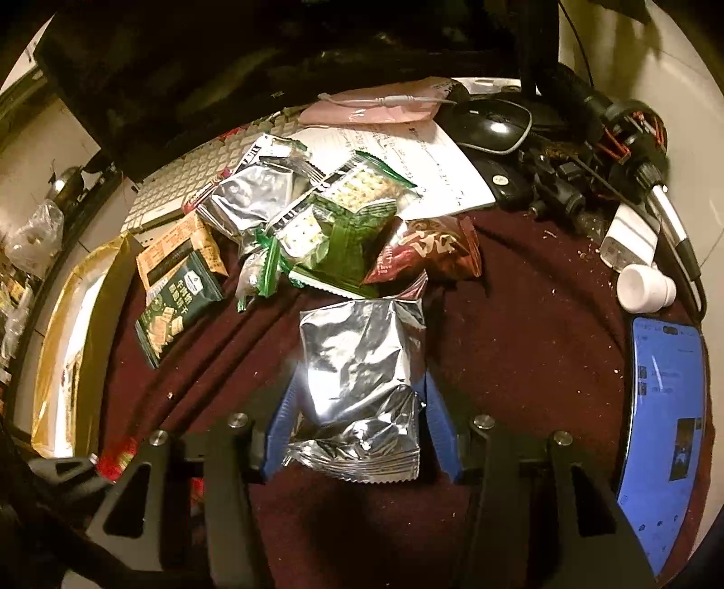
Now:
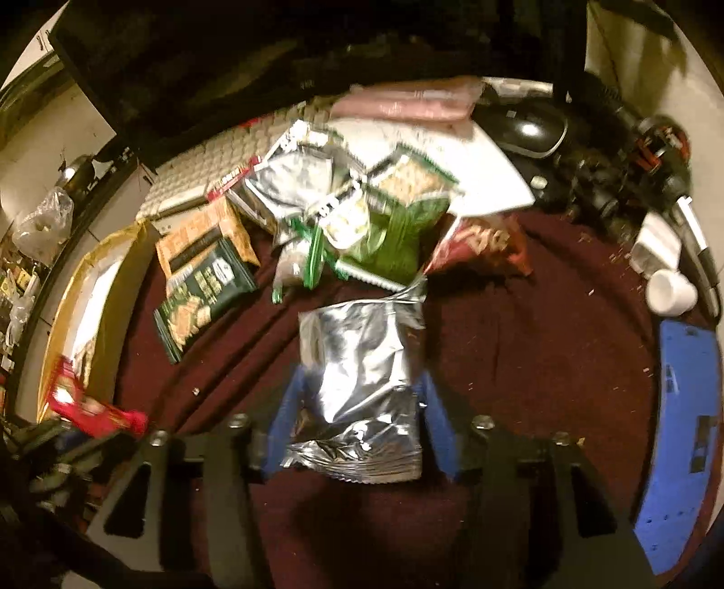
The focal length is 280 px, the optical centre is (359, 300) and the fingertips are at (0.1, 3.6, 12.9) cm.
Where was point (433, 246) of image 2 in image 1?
[378, 252]
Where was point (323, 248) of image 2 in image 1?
[279, 258]
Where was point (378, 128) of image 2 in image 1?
[342, 135]
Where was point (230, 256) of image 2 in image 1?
[199, 268]
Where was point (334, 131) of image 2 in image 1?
[298, 141]
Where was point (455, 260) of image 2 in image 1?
[401, 265]
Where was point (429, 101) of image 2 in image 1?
[391, 105]
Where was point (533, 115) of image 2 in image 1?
[495, 112]
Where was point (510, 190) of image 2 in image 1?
[471, 190]
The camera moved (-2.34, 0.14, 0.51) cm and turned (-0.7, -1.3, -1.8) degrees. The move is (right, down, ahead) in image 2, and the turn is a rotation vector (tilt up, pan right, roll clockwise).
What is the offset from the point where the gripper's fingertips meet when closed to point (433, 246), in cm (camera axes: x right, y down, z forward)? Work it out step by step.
In image 1: (378, 252)
Lens distortion: small
Corrected for the turn = (378, 252) rotated by (0.7, 1.3, 1.8) degrees = (386, 249)
Shift in x = 386 - 433 = -47 px
Pixels from centre = 386 - 359 = 27 px
Depth = (focal length · move right - pixels from centre · move ahead) / shift = (280 · (-2.34) - 27 · 0.51) / (-47) = (-655.2 - 13.77) / (-47) = -668.97 / (-47) = 14.2 cm
Right of the camera ≈ 3.9 cm
Down from the camera ≈ -2.8 cm
Offset = (right, down, depth) - fingertips = (3.9, -2.8, 14.2) - (0.1, 3.6, 12.9) = (3.8, -6.4, 1.3) cm
Would the fingertips close on that exact spot? no
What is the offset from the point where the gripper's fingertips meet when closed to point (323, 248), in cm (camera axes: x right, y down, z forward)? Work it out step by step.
In image 1: (279, 258)
Lens distortion: small
Corrected for the turn = (279, 258) rotated by (0.7, 1.3, 1.8) degrees = (287, 252)
Shift in x = 287 - 323 = -36 px
Pixels from centre = 287 - 359 = -72 px
Depth = (focal length · move right - pixels from centre · move ahead) / shift = (280 · (-2.34) - (-72) · 0.51) / (-36) = (-655.2 - (-36.72)) / (-36) = -618.48 / (-36) = 17.2 cm
Right of the camera = (x - centre x) · depth / focal length = (323 - 359) · 17.2 / 280 = -2.2 cm
Down from the camera = (y - centre y) · depth / focal length = (248 - 300) · 17.2 / 280 = -3.2 cm
Offset = (right, down, depth) - fingertips = (-2.2, -3.2, 17.2) - (0.1, 3.6, 12.9) = (-2.3, -6.8, 4.3) cm
Would the fingertips close on that exact spot? no
